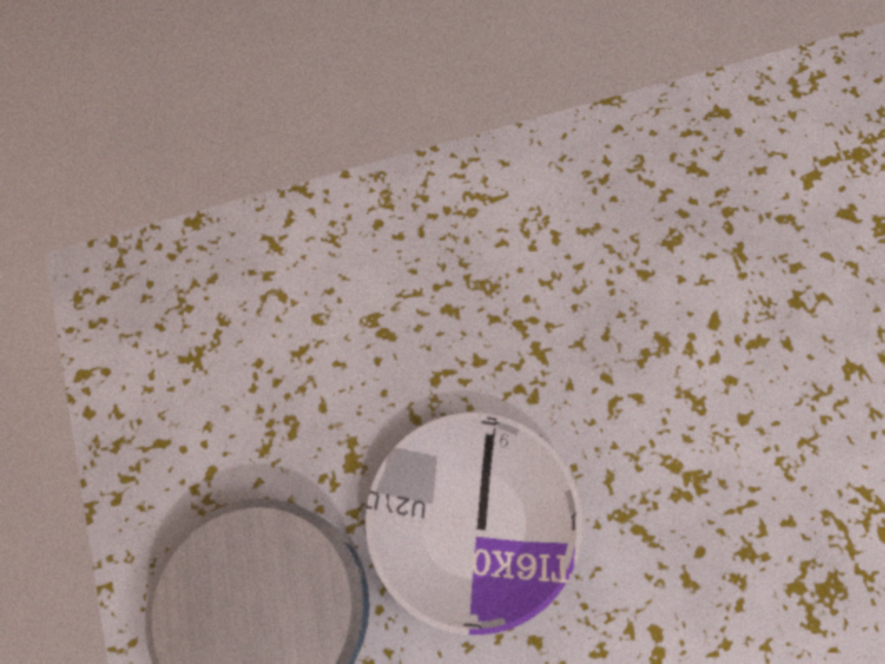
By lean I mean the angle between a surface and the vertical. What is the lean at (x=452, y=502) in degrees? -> 90°
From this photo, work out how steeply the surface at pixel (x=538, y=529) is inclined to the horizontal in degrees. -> 43°
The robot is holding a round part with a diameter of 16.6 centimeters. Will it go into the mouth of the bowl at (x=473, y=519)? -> No
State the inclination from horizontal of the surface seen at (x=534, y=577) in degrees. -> 44°
